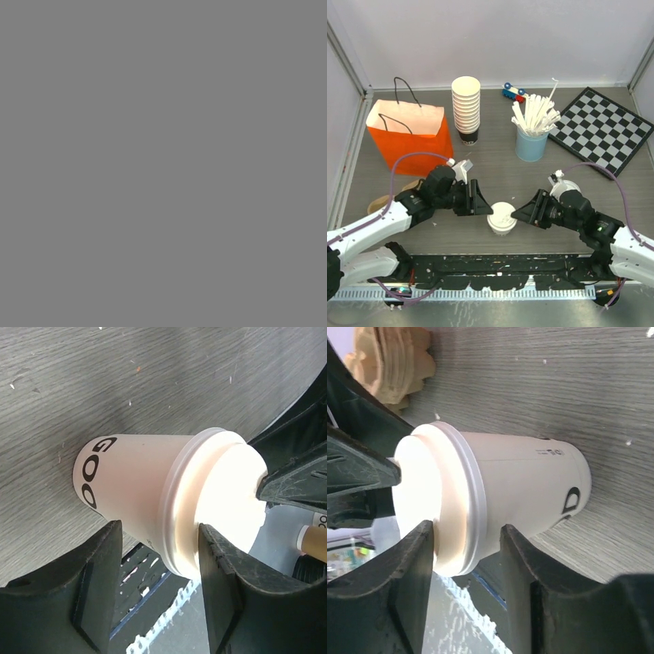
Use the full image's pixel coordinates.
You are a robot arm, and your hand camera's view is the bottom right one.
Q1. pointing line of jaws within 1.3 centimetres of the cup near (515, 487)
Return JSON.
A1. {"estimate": false}

